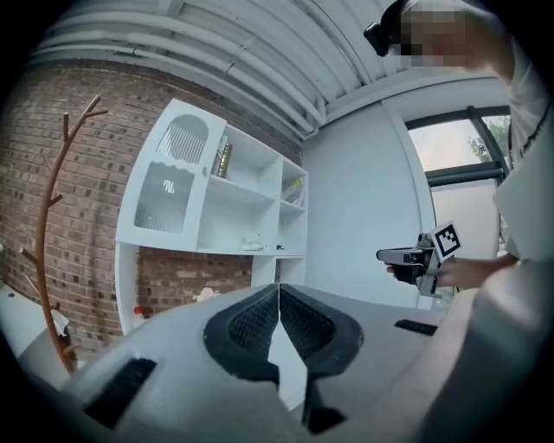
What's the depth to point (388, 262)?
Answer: About 24 centimetres.
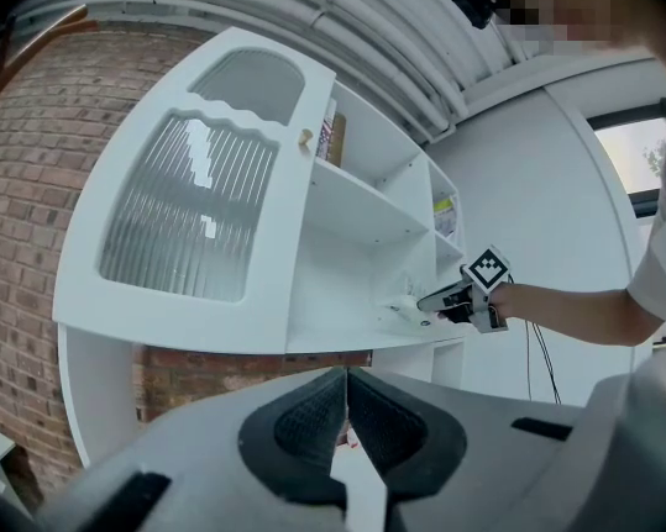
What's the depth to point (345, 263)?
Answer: About 62 centimetres.
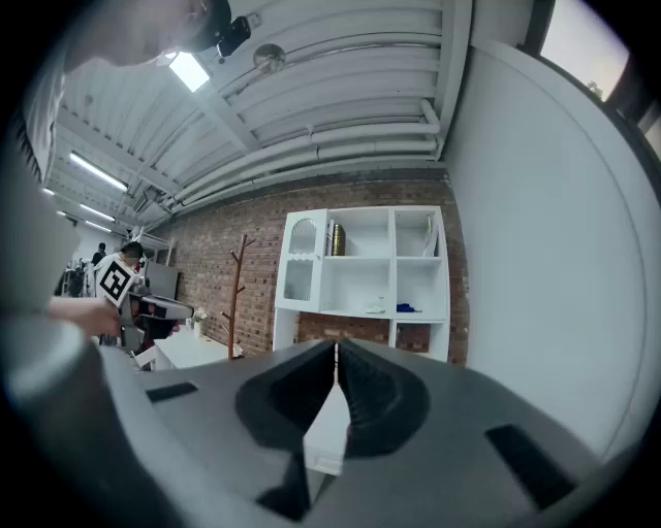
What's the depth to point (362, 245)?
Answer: About 113 centimetres.
